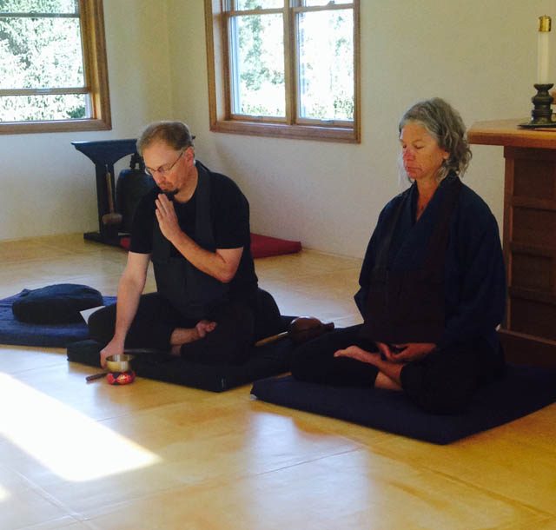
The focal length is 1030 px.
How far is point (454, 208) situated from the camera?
126 inches

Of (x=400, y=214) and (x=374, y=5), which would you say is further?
(x=374, y=5)

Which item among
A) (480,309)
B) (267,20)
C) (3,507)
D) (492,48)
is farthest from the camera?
(267,20)

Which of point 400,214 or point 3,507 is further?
point 400,214

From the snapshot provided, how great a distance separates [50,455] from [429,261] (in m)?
1.28

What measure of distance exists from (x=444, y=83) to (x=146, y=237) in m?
2.29

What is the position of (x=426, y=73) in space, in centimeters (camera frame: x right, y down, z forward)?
(79, -102, 550)

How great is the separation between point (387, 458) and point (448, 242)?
72 centimetres

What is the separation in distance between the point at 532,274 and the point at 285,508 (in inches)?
59.4

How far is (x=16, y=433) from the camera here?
320 cm

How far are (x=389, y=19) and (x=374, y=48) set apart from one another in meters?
0.20

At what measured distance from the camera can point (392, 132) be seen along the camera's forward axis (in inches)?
227

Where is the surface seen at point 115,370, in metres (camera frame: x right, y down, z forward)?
(-0.58, 0.38, 3.70)

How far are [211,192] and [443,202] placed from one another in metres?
0.88

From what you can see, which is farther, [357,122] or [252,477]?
[357,122]

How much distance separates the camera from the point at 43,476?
282 cm

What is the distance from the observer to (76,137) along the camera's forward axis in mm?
7359

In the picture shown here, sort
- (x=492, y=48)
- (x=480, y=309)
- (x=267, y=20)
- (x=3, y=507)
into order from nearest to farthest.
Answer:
(x=3, y=507)
(x=480, y=309)
(x=492, y=48)
(x=267, y=20)

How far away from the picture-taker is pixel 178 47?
7.51 m

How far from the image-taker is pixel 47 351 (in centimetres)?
422

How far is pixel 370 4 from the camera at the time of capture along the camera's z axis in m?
5.77

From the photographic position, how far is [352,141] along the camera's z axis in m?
6.05

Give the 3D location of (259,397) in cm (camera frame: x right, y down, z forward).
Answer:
(-6, 44, 343)
